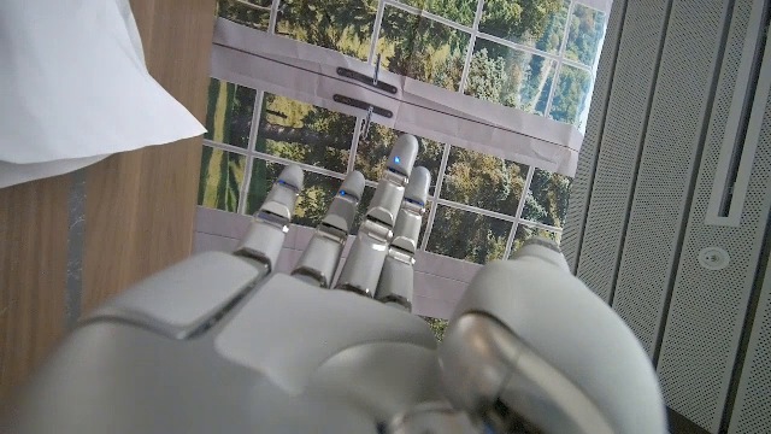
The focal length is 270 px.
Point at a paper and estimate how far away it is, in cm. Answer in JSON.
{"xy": [260, 60], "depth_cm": 52.2}
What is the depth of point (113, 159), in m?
0.314
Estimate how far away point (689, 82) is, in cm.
103.7
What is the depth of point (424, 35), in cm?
54.8
